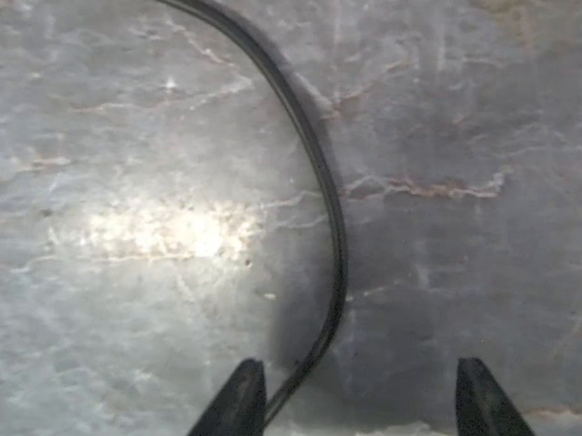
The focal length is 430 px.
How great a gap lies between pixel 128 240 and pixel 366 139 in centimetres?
6.0

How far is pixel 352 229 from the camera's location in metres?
0.10

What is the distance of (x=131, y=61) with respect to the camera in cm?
9.4

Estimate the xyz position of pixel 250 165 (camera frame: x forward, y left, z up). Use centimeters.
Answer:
(9.8, 0.8, 1.2)

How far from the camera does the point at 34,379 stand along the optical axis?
0.13 m

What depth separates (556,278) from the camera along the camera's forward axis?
0.10 m

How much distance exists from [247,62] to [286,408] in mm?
80

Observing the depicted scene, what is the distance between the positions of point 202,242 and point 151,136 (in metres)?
0.03

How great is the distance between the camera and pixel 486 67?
0.08 m

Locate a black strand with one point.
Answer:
(324, 168)

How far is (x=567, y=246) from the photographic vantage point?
0.09m

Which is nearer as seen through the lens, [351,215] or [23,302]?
[351,215]

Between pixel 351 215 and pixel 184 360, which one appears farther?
pixel 184 360

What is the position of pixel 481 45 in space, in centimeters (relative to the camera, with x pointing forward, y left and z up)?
(8.0, -4.0, 3.4)

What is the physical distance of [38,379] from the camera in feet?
0.41

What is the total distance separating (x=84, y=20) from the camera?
0.304ft

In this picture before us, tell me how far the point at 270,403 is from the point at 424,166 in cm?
6.8
